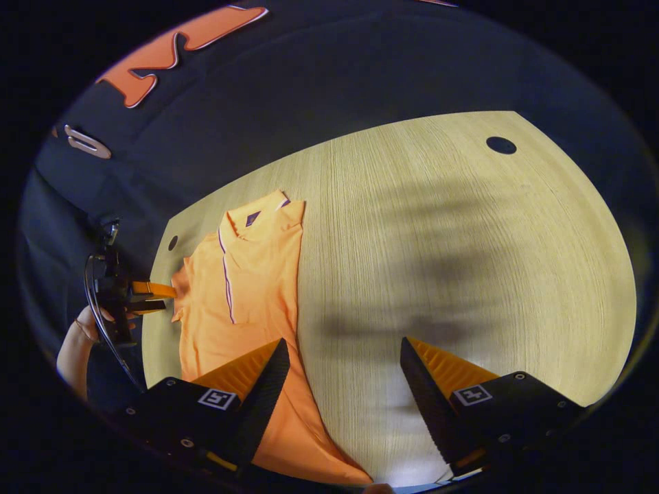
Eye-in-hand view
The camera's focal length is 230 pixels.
- From the camera's point of view, which is nearer: point x=452, y=188 or the table seen at x=447, y=261? Format: JSON
- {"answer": "table seen at x=447, y=261"}
- Compute the depth of the shirt seen at x=240, y=295 in camera coordinates. I need it in cm. Format: JSON
- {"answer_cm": 31.6}
- 20 centimetres: is point x=283, y=274 farther than that from the camera? Format: JSON
- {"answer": true}
- Can you tell if point x=301, y=416 is more than 40 centimetres away from the camera? Format: JSON
- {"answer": false}
- How far away does point x=432, y=407 sit from the point where this was shot in cm? Format: JSON
- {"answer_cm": 6.7}
- How far does the camera sit from point x=478, y=277 in cm? Format: JSON
- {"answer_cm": 19.3}
- Point x=329, y=219 — depth in cm? Format: JSON
- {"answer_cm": 32.1}
